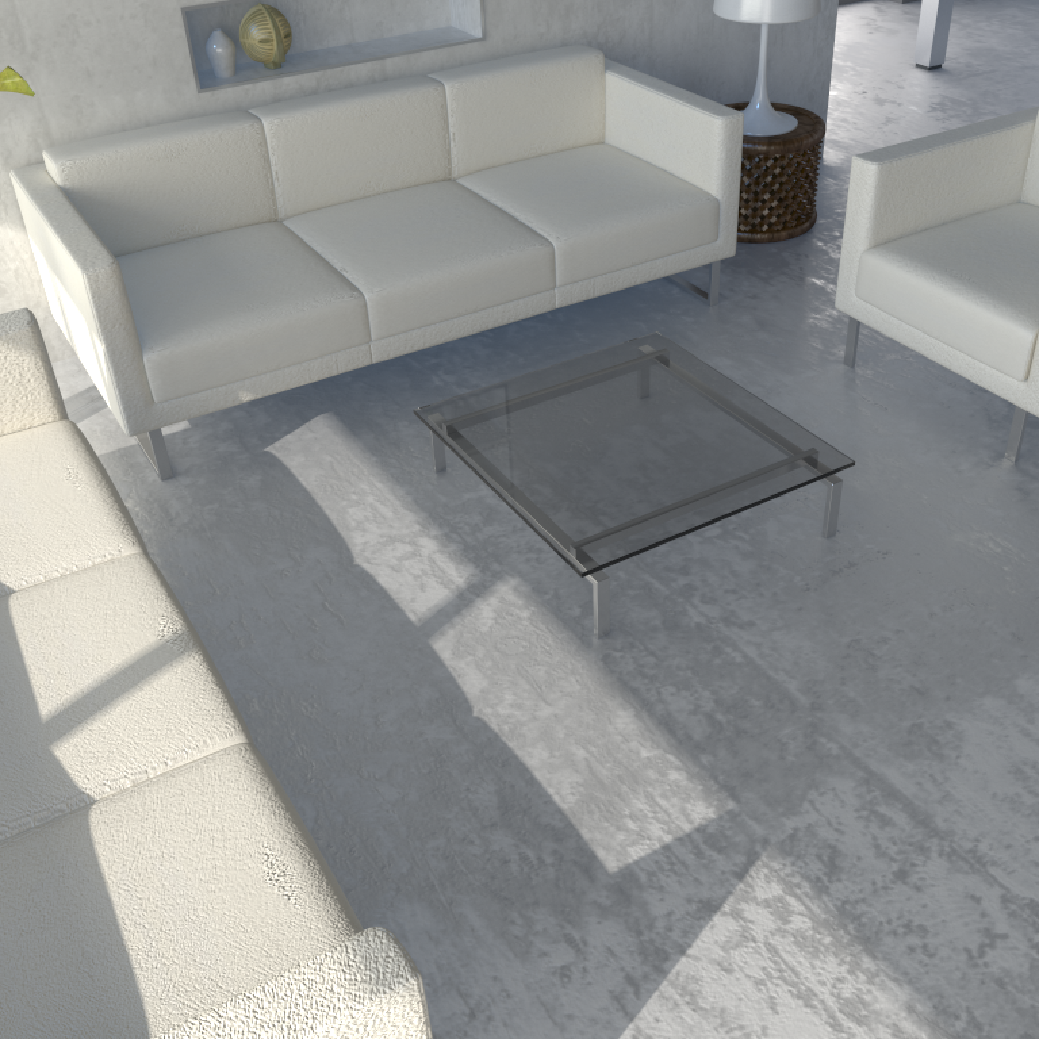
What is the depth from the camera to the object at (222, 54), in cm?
351.3
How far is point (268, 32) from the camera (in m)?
3.50
